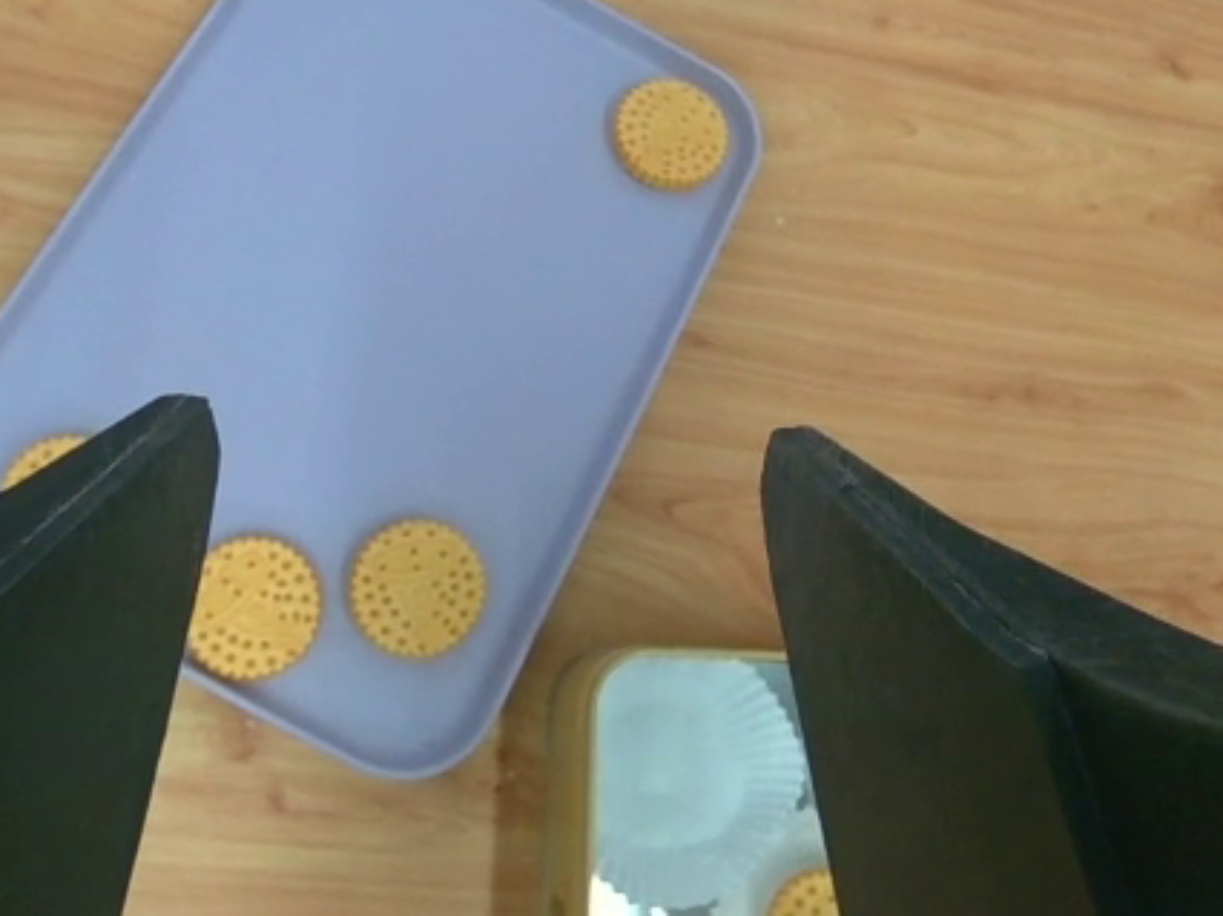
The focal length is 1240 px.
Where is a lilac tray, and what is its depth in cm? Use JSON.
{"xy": [363, 251], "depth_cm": 47.7}
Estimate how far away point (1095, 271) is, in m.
0.54
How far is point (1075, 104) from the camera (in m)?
0.56
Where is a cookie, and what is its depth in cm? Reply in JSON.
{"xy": [411, 572], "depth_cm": 43.6}
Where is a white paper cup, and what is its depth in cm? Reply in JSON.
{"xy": [699, 759], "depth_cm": 42.5}
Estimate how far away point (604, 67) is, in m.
0.52
